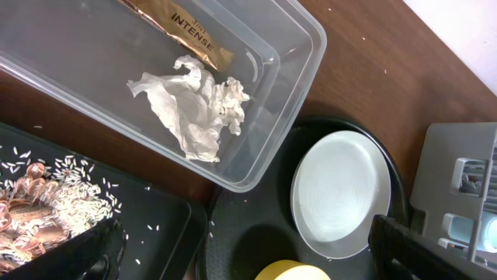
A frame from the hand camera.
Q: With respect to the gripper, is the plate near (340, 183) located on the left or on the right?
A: right
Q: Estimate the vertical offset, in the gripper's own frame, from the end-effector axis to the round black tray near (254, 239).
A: down 191 mm
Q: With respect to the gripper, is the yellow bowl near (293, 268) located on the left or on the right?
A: right
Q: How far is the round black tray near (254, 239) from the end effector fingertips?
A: approx. 255 mm
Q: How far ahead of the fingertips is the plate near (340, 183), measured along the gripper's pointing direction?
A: approx. 249 mm
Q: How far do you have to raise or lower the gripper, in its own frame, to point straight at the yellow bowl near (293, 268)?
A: down 198 mm
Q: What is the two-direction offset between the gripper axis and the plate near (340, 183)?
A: right 141 mm, down 159 mm
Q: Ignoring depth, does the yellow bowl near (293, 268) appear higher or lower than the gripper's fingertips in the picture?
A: lower
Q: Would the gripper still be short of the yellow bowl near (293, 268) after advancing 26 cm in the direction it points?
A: no
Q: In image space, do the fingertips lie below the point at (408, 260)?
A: no
